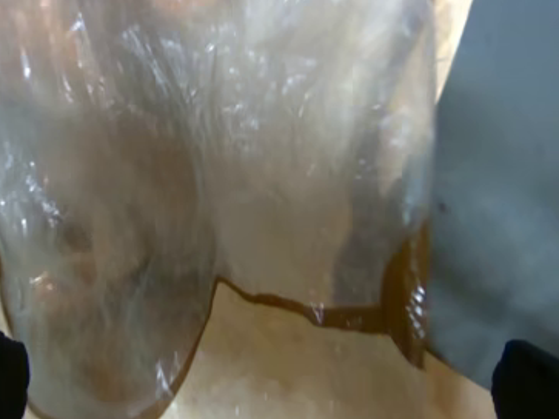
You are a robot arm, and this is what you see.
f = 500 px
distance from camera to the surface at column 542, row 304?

About 15.4 centimetres

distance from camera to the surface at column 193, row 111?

About 12.6 centimetres

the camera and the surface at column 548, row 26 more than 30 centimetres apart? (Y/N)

N

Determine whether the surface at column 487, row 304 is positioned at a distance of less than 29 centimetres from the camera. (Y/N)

Y

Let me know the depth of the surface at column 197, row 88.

About 12.5 centimetres

